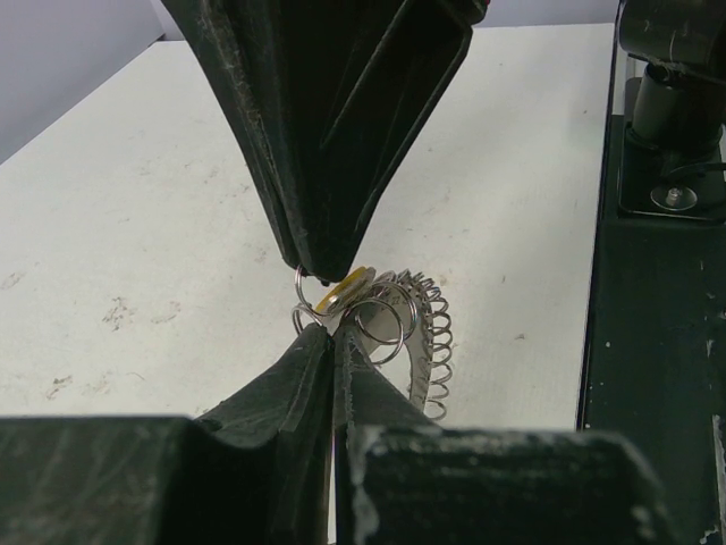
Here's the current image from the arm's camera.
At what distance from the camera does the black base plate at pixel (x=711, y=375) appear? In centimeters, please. 28.2 cm
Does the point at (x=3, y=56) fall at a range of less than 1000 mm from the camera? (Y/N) Y
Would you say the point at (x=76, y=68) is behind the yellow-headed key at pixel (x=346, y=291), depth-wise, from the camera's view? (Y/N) Y
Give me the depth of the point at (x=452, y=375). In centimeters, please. 30.9 cm
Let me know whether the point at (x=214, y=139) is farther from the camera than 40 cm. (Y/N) Y
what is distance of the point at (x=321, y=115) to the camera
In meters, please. 0.121 m
